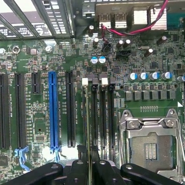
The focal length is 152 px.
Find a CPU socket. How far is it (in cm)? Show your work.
Position in the image: (152, 148)
Endpoints: (119, 147), (182, 145)
Apparent span = √((182 - 119)² + (147 - 145)²) = 63 px
Actual span ≈ 7.5 cm
Depth = focal length × actual span / apparent span = 152 × 7.5 / 63 = 18.1 cm
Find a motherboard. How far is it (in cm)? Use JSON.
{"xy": [142, 58], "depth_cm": 18.6}
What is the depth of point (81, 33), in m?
0.19
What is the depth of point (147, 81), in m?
0.18
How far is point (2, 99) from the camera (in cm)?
18.6
